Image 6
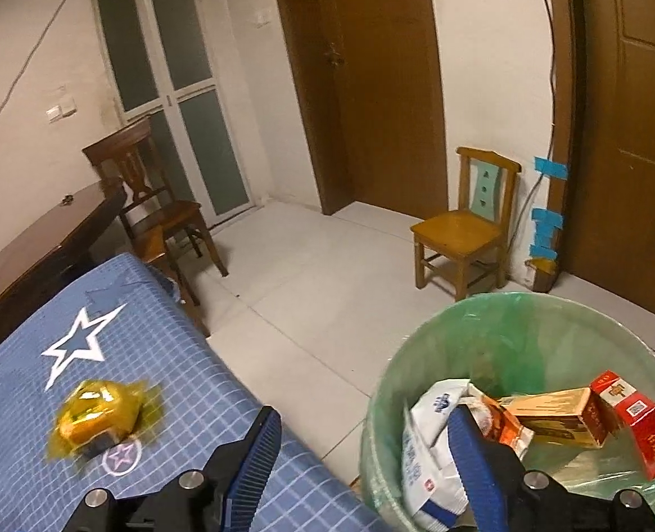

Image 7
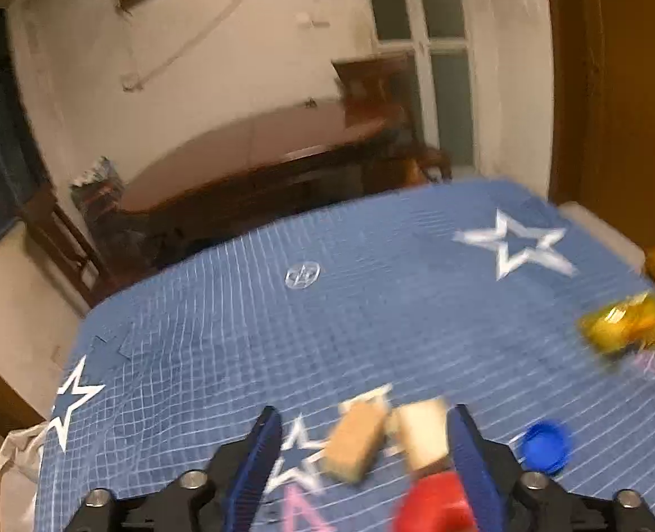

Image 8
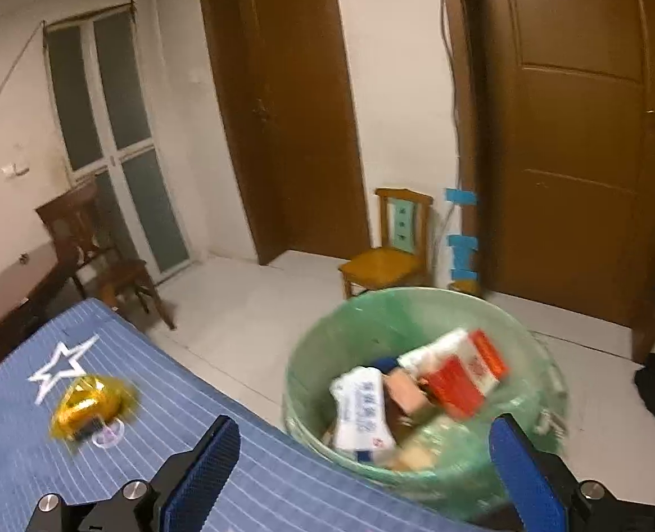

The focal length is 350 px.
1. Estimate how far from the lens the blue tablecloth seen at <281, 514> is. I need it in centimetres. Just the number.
18.2
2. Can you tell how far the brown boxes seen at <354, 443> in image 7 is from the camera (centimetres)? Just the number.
20.7
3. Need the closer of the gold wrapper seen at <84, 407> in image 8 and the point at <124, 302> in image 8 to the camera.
gold wrapper seen at <84, 407> in image 8
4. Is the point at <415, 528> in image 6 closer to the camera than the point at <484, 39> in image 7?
Yes
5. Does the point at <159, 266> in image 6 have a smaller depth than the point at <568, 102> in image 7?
Yes
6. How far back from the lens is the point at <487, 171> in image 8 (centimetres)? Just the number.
121.2
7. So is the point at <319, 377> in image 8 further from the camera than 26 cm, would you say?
Yes
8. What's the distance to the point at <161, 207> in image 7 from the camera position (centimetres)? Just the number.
87.0
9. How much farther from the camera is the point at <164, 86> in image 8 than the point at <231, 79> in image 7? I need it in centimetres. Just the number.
28.3
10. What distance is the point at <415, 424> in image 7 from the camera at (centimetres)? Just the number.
20.1
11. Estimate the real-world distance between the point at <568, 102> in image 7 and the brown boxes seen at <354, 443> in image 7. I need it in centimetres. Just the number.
207.0
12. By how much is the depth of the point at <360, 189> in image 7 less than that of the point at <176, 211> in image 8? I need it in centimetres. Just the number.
86.1
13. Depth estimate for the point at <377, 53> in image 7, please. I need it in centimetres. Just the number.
178.3
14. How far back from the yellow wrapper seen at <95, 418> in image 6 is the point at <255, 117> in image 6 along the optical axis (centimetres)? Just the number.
198.8
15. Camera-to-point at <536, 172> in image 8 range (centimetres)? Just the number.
114.0
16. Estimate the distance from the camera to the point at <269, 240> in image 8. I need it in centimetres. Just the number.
220.7
